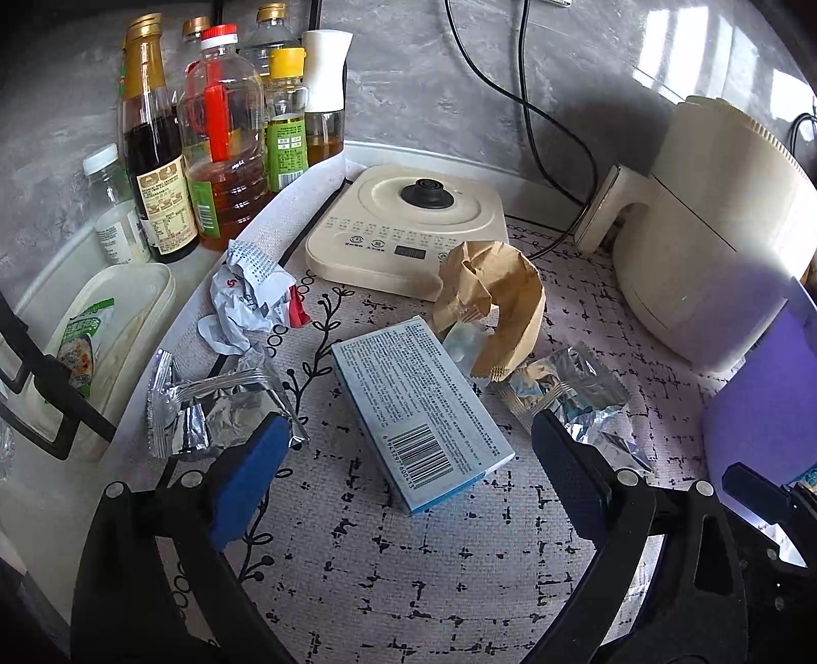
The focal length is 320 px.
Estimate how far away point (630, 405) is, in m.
0.20
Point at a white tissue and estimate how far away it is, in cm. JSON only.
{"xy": [250, 286], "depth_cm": 16.7}
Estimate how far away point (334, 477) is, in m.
0.15
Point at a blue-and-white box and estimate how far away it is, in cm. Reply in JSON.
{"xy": [427, 425], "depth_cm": 15.5}
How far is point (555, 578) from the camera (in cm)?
11.8
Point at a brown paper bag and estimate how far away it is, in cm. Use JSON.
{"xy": [480, 275], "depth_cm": 19.3}
